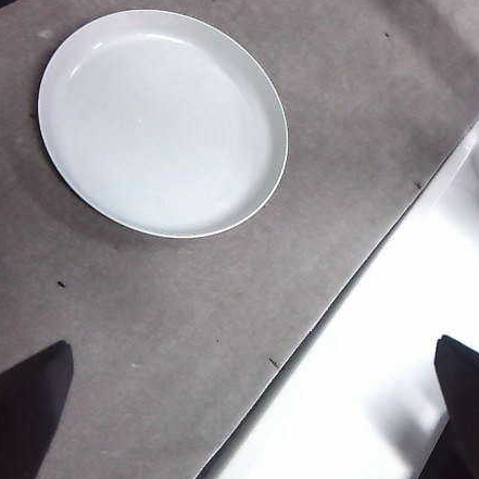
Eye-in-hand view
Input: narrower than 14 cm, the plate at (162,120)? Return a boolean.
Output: false
